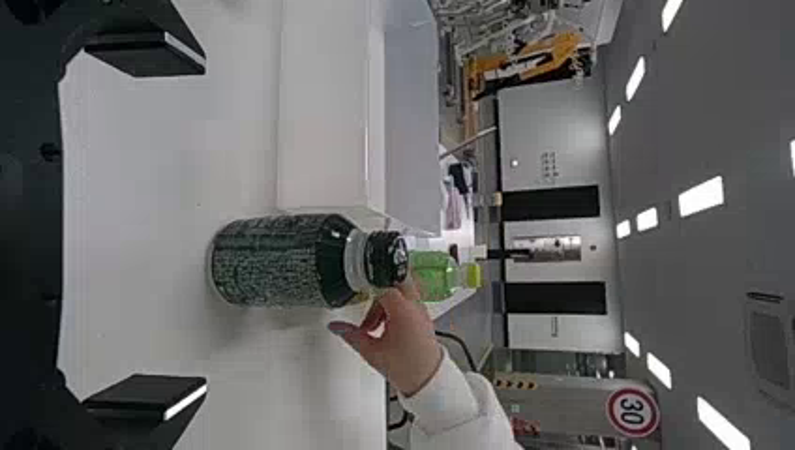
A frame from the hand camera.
### narrower than 4 cm, the dark bottle at (291, 261)?
No.

### So how long's the dark bottle at (291, 261), in centimeters?
13.5

